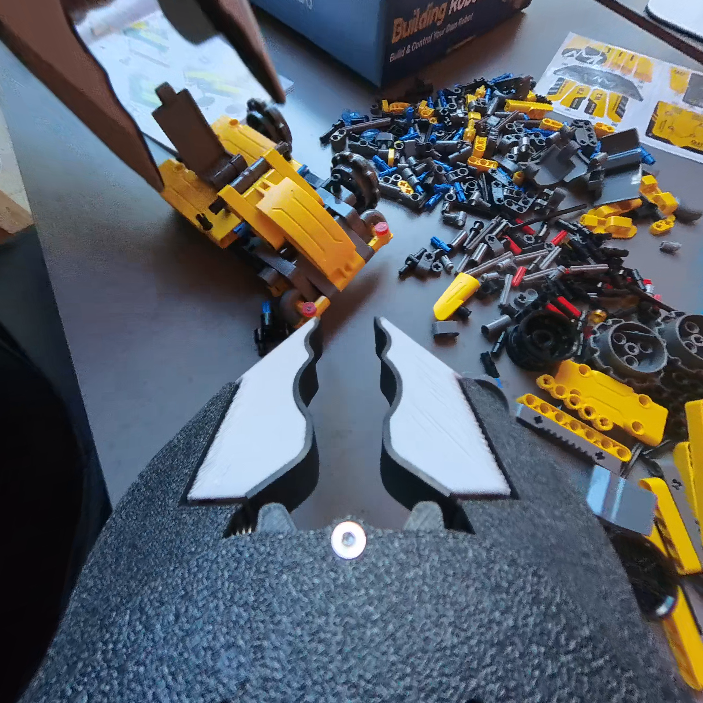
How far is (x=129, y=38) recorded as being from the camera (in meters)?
0.273

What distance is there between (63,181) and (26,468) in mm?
207

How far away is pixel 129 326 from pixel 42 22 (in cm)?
12.9

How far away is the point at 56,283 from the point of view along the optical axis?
0.621ft

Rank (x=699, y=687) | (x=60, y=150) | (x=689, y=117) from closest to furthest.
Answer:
1. (x=699, y=687)
2. (x=60, y=150)
3. (x=689, y=117)

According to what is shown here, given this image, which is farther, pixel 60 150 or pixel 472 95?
pixel 472 95

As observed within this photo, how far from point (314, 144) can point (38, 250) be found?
0.269 metres

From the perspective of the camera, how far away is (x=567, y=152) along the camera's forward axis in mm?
212

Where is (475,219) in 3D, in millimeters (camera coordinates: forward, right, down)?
(212, 89, -94)

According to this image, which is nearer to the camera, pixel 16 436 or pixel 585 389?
pixel 585 389

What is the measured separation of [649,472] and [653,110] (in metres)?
0.309

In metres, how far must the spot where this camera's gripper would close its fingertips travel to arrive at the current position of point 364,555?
0.113

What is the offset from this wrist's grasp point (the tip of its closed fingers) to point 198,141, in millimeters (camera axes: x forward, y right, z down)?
(10, -84, -102)

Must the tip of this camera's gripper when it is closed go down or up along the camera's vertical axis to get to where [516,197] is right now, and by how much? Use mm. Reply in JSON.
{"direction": "up", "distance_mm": 95}

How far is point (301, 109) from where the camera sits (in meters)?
0.252

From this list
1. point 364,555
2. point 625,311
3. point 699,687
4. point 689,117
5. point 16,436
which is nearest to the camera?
point 364,555

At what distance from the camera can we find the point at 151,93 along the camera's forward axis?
253mm

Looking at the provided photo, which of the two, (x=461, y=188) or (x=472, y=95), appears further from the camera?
(x=472, y=95)

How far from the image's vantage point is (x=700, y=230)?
0.686 feet

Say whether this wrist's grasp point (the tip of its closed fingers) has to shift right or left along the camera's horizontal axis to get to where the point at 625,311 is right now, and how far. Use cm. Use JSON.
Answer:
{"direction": "right", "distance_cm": 16.7}

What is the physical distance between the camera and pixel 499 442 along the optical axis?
75 millimetres

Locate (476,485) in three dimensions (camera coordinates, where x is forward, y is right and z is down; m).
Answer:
(0.065, 0.028, 0.029)

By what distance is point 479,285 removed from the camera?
185mm

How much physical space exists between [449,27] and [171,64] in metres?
0.248

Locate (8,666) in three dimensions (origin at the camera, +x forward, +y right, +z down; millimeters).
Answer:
(176, -205, 188)

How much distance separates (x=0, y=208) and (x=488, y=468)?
4.027 ft

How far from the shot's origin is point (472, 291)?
18.4 centimetres
